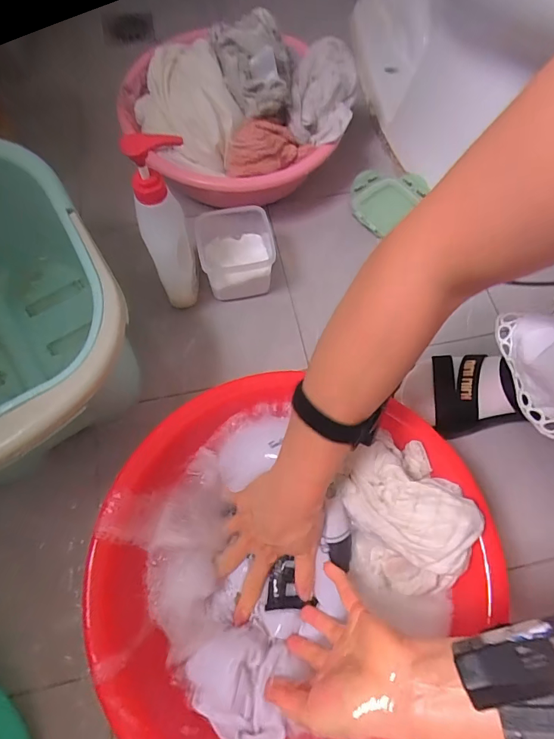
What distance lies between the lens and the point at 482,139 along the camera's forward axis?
8.70 inches

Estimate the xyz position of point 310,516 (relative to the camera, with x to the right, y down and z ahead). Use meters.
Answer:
(0.031, 0.139, 0.399)

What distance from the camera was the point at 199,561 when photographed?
44.3 centimetres

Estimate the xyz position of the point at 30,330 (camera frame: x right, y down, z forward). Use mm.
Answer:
(-335, -53, 573)

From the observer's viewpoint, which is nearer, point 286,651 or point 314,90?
point 286,651

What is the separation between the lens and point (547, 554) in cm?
50.8

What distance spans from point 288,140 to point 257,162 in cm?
6.0

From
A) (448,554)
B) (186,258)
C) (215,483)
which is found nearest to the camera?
(448,554)

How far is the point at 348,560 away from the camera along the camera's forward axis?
0.431 metres

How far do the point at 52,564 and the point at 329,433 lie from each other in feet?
1.275

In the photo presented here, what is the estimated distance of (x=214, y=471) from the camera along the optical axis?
0.472 metres

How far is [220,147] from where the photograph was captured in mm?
570

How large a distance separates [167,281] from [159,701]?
44.7 centimetres

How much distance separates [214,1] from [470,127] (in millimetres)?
512

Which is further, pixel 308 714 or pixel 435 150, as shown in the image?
pixel 435 150

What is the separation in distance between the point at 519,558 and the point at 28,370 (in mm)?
663

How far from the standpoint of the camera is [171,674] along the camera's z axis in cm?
40.5

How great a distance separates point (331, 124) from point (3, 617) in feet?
2.427

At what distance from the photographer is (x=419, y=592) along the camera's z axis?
414 millimetres

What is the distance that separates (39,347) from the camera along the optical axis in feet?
1.859

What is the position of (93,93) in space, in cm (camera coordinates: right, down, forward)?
(-30.2, -45.5, 69.4)

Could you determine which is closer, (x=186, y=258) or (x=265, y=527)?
(x=265, y=527)

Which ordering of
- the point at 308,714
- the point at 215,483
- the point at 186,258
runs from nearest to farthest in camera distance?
the point at 308,714, the point at 215,483, the point at 186,258
